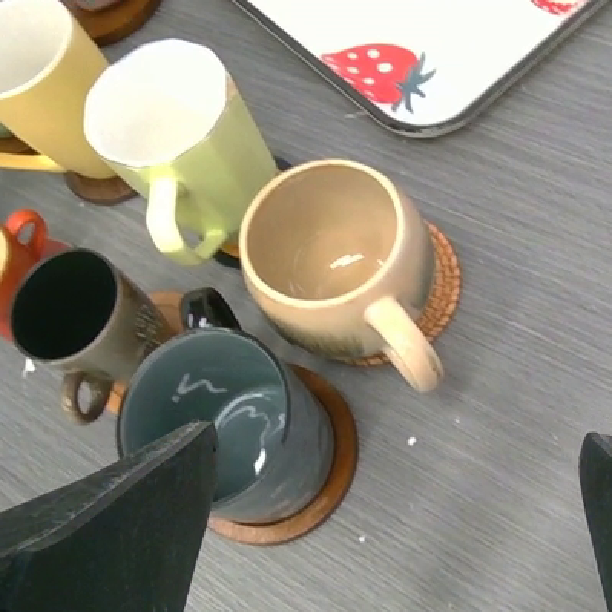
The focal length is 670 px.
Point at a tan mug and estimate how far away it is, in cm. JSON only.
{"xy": [336, 249], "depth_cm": 40.5}
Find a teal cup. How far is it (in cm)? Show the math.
Position in the image: (213, 379)
Opposite edges: (141, 365), (321, 485)
Apparent span = √((321 - 141)² + (485 - 365)²) = 216 px
True span ≈ 11.1 cm
Distance from the camera = focal length × true span / apparent span = 670 × 11.1 / 216 = 34.4 cm
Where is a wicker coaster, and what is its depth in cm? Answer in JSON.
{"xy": [273, 533], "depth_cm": 37.5}
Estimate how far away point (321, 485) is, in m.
0.371
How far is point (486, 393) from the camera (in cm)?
38.8
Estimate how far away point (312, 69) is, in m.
0.483
